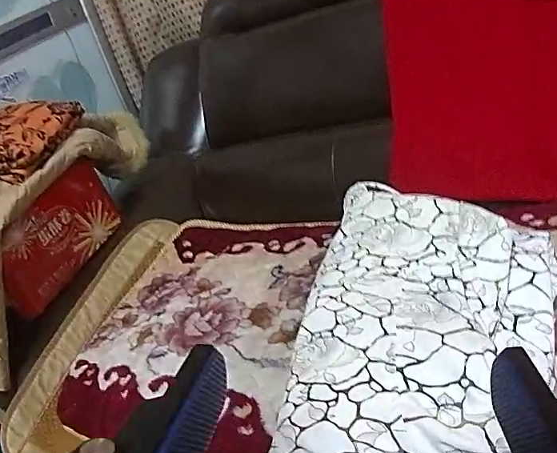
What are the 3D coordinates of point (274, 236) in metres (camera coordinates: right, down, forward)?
(-0.007, 0.018, 0.893)

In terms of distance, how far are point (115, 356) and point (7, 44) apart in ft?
3.102

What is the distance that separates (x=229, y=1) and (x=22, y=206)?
2.142ft

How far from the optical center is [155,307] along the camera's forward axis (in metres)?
0.824

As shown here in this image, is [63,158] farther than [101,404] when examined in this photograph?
Yes

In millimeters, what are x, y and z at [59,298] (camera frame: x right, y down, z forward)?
(-430, 140, 883)

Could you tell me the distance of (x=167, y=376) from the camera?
0.641 metres

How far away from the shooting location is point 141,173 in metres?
1.184

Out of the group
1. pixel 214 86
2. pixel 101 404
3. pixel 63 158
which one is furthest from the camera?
pixel 214 86

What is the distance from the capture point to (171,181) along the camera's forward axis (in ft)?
3.693

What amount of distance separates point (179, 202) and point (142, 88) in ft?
1.559

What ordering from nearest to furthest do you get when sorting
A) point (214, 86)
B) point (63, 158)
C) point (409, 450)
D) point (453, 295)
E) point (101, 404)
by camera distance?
point (409, 450) → point (453, 295) → point (101, 404) → point (63, 158) → point (214, 86)

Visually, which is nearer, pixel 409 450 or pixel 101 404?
pixel 409 450

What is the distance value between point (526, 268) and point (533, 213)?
0.222 metres

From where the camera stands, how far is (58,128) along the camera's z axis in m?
0.876

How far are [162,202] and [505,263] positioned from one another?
2.655 ft

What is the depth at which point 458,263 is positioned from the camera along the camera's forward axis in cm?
45.8

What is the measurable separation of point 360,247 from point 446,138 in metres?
0.320

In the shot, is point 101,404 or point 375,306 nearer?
point 375,306

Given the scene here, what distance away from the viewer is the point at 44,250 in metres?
0.857

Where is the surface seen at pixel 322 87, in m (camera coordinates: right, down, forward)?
(0.083, -0.270, 0.927)

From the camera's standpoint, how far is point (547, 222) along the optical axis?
1.931ft

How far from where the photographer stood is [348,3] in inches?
34.93
